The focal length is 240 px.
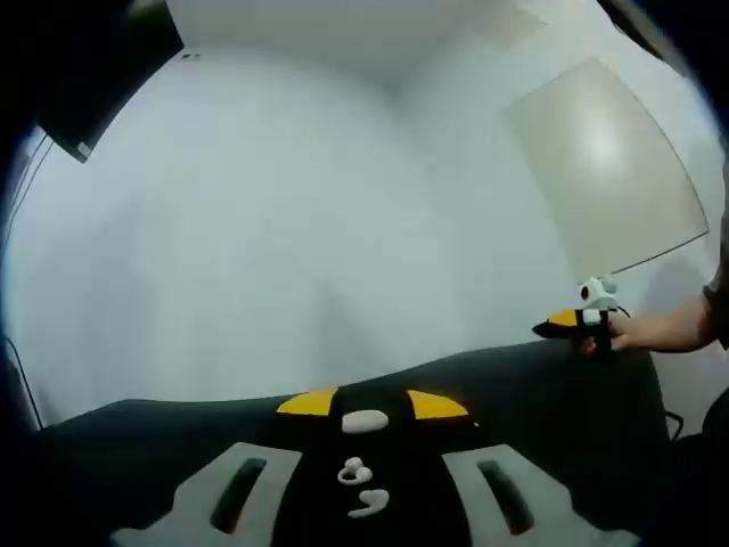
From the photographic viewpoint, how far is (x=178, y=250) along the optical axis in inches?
19.22

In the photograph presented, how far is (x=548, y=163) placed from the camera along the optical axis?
60.0 centimetres

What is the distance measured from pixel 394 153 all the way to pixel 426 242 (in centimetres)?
46.6

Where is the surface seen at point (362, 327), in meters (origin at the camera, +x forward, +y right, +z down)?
(0.739, -0.037, 0.144)

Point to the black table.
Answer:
(547, 388)

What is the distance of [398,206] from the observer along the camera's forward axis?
95.0 cm

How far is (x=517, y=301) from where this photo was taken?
755 millimetres

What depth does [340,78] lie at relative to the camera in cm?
101.7

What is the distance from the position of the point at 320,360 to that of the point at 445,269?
2.123 feet

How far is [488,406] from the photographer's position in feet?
0.882

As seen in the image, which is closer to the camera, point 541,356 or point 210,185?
point 541,356

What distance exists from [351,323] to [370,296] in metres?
0.113

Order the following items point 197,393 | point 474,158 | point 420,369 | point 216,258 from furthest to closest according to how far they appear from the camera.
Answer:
1. point 474,158
2. point 420,369
3. point 216,258
4. point 197,393

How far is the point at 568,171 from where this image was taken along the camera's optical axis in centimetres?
54.2

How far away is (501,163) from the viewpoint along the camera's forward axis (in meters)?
0.756

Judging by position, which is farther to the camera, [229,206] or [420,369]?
[420,369]

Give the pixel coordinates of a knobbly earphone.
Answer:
(353,470)

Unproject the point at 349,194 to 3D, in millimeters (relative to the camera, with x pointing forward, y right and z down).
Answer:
(837, -93, -315)

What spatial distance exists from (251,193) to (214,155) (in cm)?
21.6
